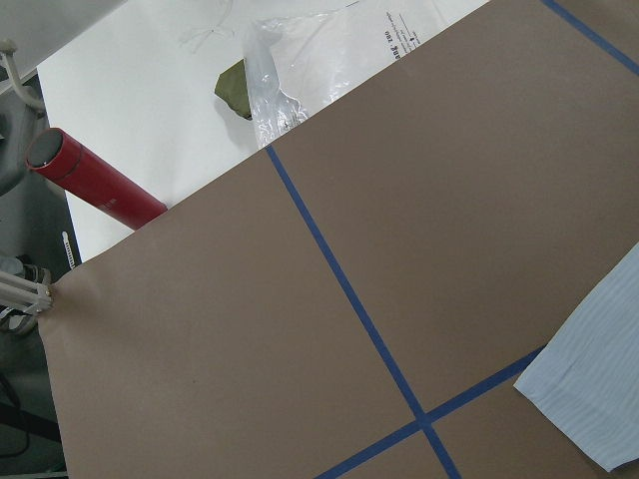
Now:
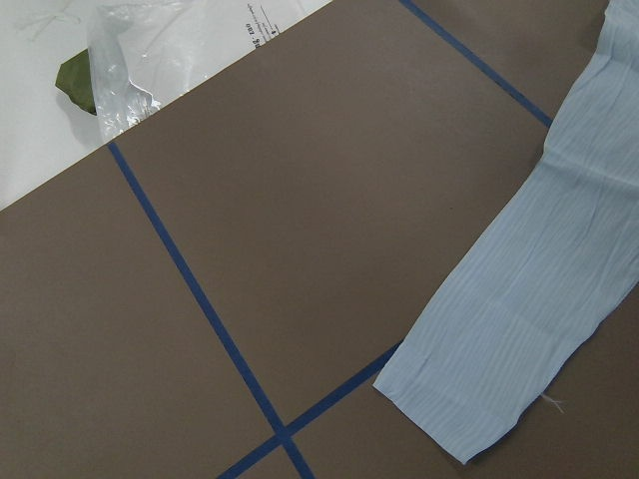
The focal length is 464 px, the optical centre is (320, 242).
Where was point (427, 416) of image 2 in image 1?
[570, 421]
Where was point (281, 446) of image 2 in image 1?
[421, 431]
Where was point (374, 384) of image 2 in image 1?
[515, 385]
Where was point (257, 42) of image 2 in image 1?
[395, 49]
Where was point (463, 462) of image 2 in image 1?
[608, 470]
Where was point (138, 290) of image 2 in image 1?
[292, 279]
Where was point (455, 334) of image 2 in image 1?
[603, 344]
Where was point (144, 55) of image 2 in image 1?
[291, 65]
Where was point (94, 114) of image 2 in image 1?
[249, 119]
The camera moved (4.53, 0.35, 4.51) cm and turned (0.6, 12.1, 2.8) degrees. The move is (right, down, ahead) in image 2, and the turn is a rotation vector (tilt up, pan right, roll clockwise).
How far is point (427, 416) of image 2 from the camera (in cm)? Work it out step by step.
Match in image 1: (570, 421)
Lens distortion: small
Corrected for the turn = (570, 421) rotated by (-0.6, -12.1, -2.8) degrees = (463, 402)
Shift in x = 463 − 427 = 36 px
Pixels from centre = 463 − 320 = 143 px
Depth = (focal length × move right − pixels from centre × move ahead) ÷ shift = (464 × 4.53 − 143 × 4.51) ÷ 36 = (2101.92 − 644.93) ÷ 36 = 1456.99 ÷ 36 = 40.5 cm
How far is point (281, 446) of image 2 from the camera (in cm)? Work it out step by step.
Match in image 1: (421, 431)
Lens distortion: small
Corrected for the turn = (421, 431) rotated by (-0.6, -12.1, -2.8) degrees = (331, 429)
Shift in x = 331 − 281 = 50 px
Pixels from centre = 331 − 320 = 11 px
Depth = (focal length × move right − pixels from centre × move ahead) ÷ shift = (464 × 4.53 − 11 × 4.51) ÷ 50 = (2101.92 − 49.61) ÷ 50 = 2052.31 ÷ 50 = 41.0 cm
